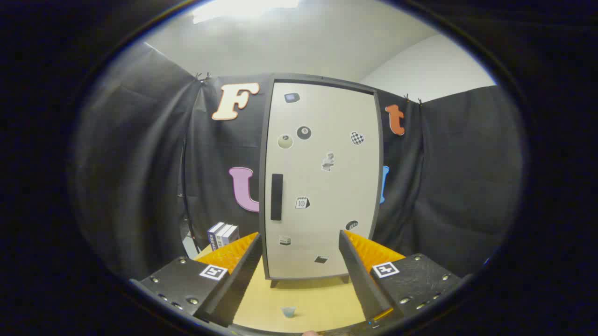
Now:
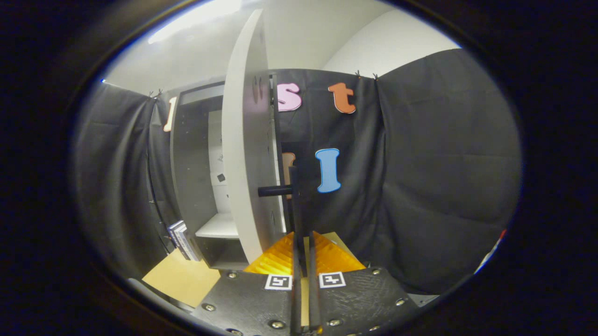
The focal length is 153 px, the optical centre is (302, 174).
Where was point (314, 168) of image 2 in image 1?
hidden
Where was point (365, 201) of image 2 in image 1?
[399, 214]
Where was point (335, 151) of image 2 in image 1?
[386, 168]
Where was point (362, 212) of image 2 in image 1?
[395, 224]
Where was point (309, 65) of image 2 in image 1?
[352, 78]
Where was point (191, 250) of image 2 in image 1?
hidden
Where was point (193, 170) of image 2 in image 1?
hidden
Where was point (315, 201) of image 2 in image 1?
hidden
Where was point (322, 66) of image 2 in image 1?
[364, 80]
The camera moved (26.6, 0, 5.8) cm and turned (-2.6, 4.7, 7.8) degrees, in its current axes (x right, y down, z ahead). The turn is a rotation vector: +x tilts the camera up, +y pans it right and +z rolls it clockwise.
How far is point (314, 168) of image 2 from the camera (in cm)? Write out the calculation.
Match in image 1: hidden, so can't triangulate
Depth by eye ≈ 92.3 cm
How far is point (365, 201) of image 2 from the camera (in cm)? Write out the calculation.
Match in image 1: (399, 214)
Lens distortion: too large to triangulate
Depth by eye ≈ 96.9 cm
